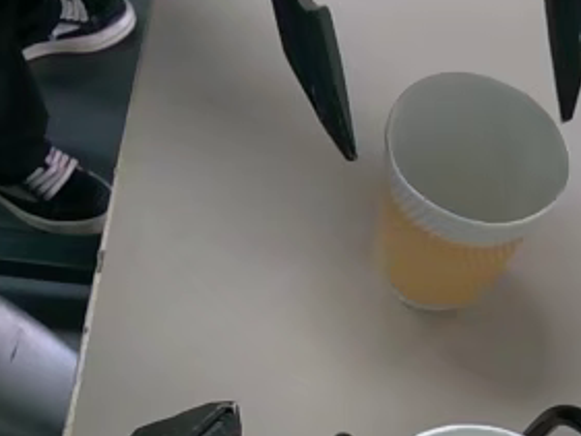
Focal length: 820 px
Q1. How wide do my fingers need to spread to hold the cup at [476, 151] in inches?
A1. 2.4 in.

